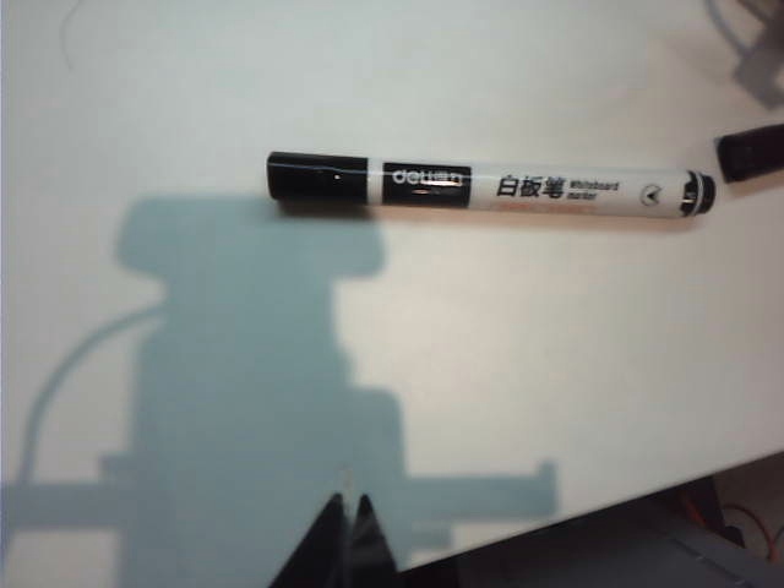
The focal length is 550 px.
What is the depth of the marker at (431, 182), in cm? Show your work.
Physical size ≈ 14.2 cm
Endpoints: (268, 176), (714, 195)
Size in the image = √((714 − 268)² + (195 − 176)²) = 446 px
Depth = focal length × physical size ÷ size in the image = 550 × 14.2 ÷ 446 = 17.5 cm
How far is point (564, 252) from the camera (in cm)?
19.0
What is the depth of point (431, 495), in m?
0.188
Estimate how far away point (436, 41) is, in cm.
18.7
